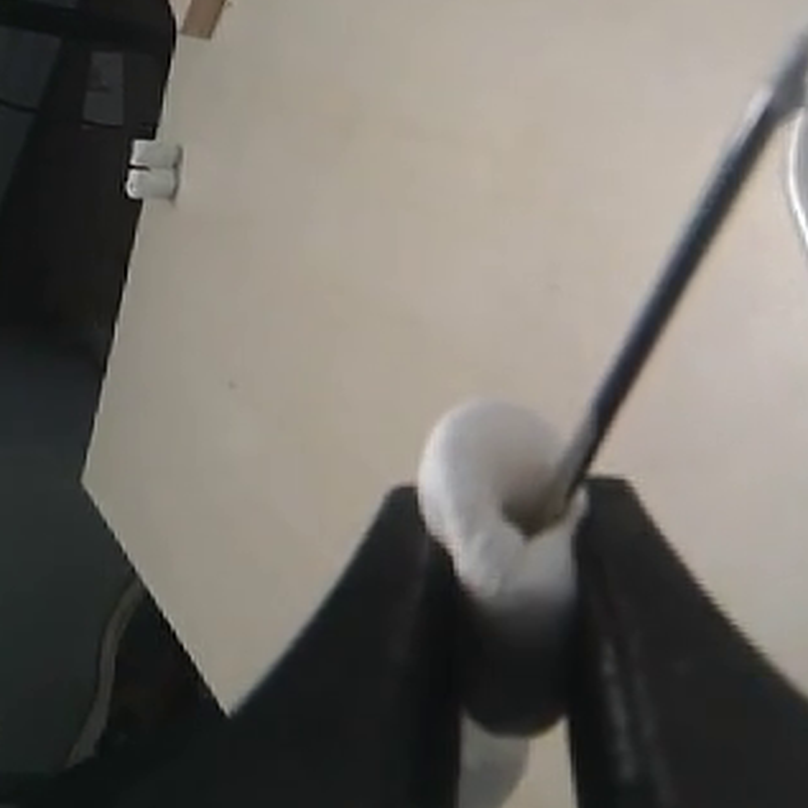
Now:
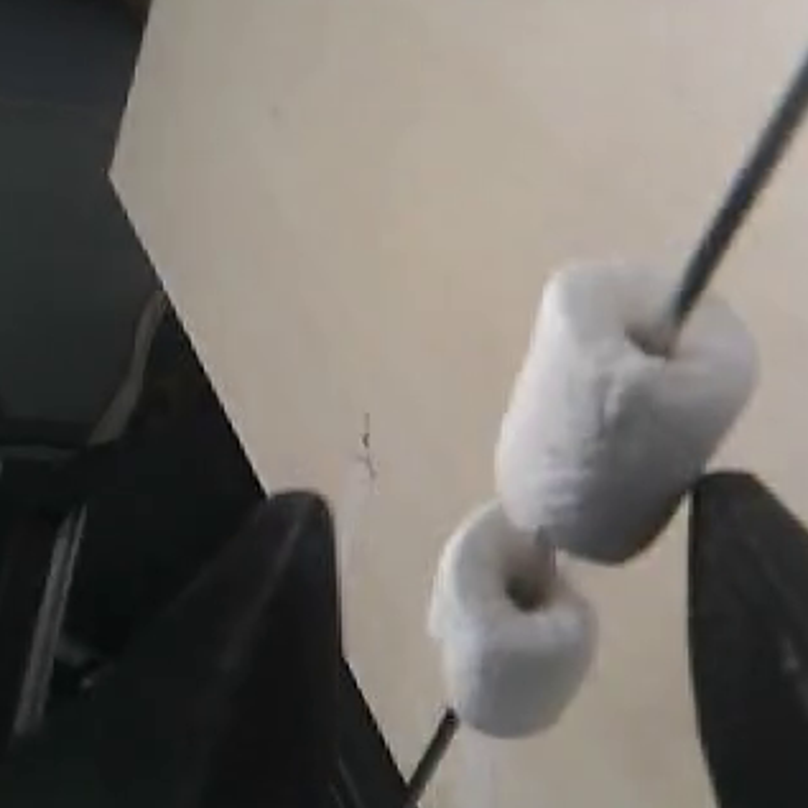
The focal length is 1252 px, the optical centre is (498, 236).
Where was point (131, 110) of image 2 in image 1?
[104, 417]
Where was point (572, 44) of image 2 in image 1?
[469, 269]
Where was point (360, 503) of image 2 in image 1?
hidden
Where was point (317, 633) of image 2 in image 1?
on the gripper
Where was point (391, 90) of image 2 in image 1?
[331, 341]
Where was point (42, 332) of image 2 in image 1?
[18, 683]
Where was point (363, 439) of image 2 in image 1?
hidden
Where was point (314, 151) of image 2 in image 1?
[271, 409]
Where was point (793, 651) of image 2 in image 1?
on the gripper
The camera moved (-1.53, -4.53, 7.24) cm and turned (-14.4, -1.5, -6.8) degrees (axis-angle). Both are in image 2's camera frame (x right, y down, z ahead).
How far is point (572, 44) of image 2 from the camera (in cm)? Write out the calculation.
Match in image 1: (469, 269)
Lens distortion: small
Without the rotation = (469, 269) rotated by (14.4, 1.5, 6.8) degrees = (517, -52)
Shift in y = -52 - 44 = -96 px
Pixels from centre = -52 - 236 = -288 px
Depth = (focal length * move down - pixels from centre * move ahead) / shift = (1252 * (-4.53) - (-288) * 7.24) / (-96) = (-5671.56 - (-2085.12)) / (-96) = -3586.44 / (-96) = 37.4 cm
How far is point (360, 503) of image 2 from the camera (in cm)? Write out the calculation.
Match in image 1: hidden, so can't triangulate
Estimated depth: about 46.1 cm
